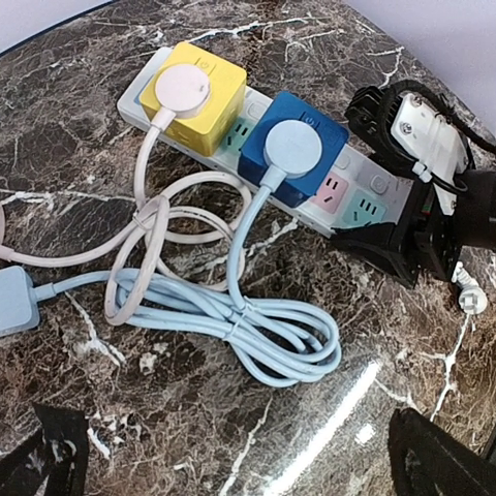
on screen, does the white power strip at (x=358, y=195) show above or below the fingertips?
above
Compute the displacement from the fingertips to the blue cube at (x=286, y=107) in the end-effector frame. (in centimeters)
right 3.0, up 8.3, forward 19.0
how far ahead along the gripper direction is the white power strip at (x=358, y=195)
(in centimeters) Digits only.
22.8
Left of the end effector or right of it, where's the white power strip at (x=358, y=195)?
right
